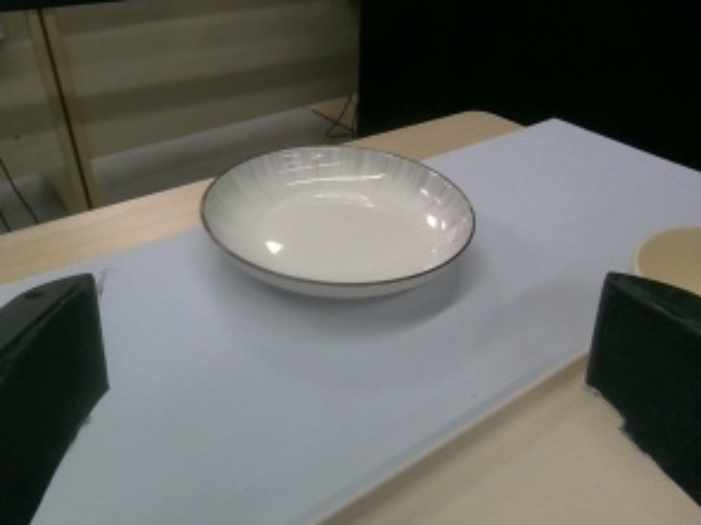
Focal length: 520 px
Query: Looking at this photo, would you say point x=100, y=186 is nearer to the camera than point x=62, y=262?
(A) No
(B) Yes
Result: (A)
Query: How much more depth does point x=179, y=22 have than point x=181, y=443?
(A) 4250 mm
(B) 1097 mm
(C) 2160 mm
Result: (B)
Query: distance camera point x=559, y=324
(A) 316 mm
(B) 107 mm
(C) 62 mm
(D) 184 mm
Result: (A)
Query: From where this photo was taken, how far away is point x=440, y=509?
(A) 102 mm
(B) 306 mm
(C) 212 mm
(D) 147 mm
Result: (C)
Query: Estimate the distance between the camera and point x=664, y=141.
(A) 887 mm
(B) 464 mm
Result: (A)
